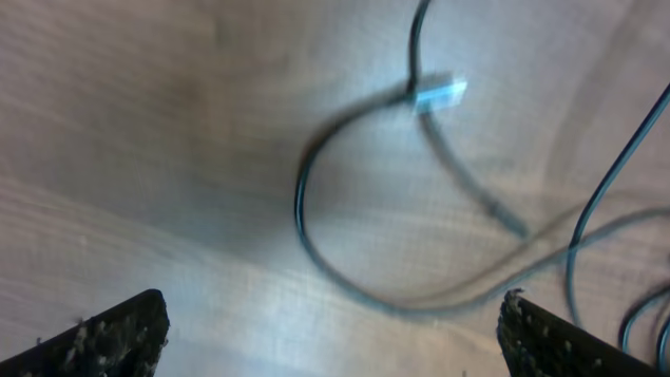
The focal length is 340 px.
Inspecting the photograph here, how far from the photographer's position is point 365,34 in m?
0.186

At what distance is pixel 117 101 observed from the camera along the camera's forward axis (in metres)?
0.186

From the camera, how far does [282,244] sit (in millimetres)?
214

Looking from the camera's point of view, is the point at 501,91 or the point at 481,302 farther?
the point at 481,302

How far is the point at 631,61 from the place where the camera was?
0.661 ft

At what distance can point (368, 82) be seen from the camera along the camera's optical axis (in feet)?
0.633

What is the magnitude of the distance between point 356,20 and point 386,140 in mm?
68

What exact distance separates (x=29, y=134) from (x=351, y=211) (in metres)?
0.185

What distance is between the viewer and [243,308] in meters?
0.223

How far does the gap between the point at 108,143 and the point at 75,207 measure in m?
0.045

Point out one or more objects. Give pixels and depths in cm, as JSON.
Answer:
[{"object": "small silver plug", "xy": [439, 94], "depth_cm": 19.8}]

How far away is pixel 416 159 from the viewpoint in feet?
0.677

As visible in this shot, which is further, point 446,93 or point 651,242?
point 651,242

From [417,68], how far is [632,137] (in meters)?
0.148

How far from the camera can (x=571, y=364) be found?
2.64 inches

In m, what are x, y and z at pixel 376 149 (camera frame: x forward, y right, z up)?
(0.203, 0.024, 0.023)

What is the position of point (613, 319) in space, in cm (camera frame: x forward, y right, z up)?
(25.0, 20.6, -9.7)

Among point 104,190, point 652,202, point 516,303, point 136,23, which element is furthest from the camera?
point 652,202
